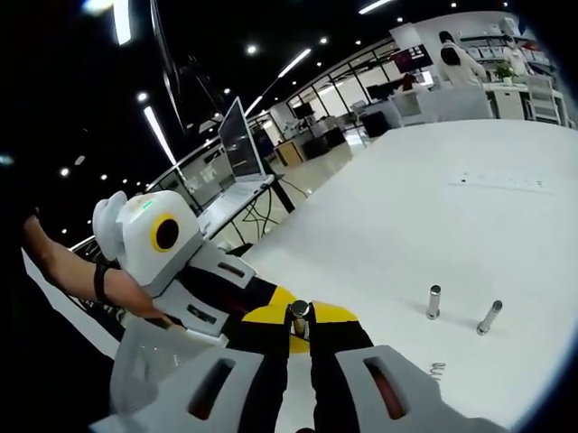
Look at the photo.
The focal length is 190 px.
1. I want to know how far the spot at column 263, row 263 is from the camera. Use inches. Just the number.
18.3
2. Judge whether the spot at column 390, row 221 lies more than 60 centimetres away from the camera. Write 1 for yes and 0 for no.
0
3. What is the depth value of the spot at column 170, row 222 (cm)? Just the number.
9.6
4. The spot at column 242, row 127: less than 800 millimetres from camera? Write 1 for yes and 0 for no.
1
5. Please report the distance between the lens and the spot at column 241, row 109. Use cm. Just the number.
41.8
